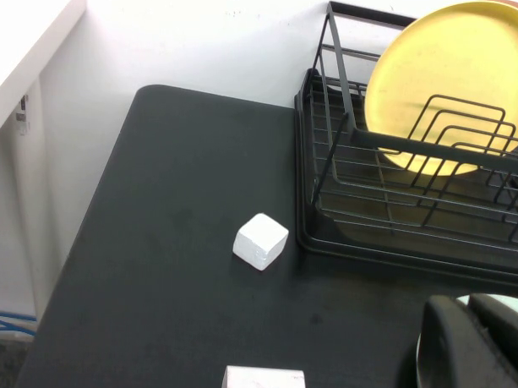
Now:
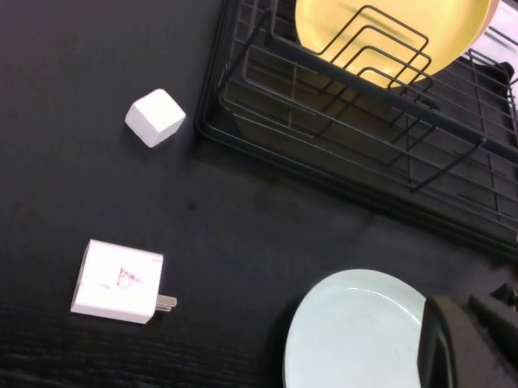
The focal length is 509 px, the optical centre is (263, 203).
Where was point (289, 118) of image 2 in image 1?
[389, 215]
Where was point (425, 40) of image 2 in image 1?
[502, 112]
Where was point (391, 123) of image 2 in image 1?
[494, 200]
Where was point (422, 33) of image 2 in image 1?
[497, 106]
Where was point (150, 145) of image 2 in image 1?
[261, 268]
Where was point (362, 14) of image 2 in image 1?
[430, 107]
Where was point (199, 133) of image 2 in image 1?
[303, 248]
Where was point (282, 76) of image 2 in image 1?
[369, 181]
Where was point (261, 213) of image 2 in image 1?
[389, 314]
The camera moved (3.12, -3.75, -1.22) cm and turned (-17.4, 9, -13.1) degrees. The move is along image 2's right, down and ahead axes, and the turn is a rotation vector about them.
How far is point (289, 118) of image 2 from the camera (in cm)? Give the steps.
Same point in image 1: (389, 215)
Lens distortion: small
Corrected for the turn = (389, 215) rotated by (17.4, -9, 13.1) degrees = (321, 79)
Disparity in y = 79 − 118 = -39 px
Pixels from centre = 79 − 203 = -124 px
Depth = (focal length × move down − pixels from centre × move ahead) ÷ disparity = (509 × (-3.75) − (-124) × (-1.22)) ÷ (-39) = (-1908.75 − 151.28) ÷ (-39) = -2060.03 ÷ (-39) = 52.8 cm
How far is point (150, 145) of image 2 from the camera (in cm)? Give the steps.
Same point in image 1: (261, 268)
Lens distortion: small
Corrected for the turn = (261, 268) rotated by (17.4, -9, 13.1) degrees = (183, 101)
Disparity in y = 101 − 145 = -44 px
Pixels from centre = 101 − 203 = -102 px
Depth = (focal length × move down − pixels from centre × move ahead) ÷ disparity = (509 × (-3.75) − (-102) × (-1.22)) ÷ (-44) = (-1908.75 − 124.44) ÷ (-44) = -2033.19 ÷ (-44) = 46.2 cm
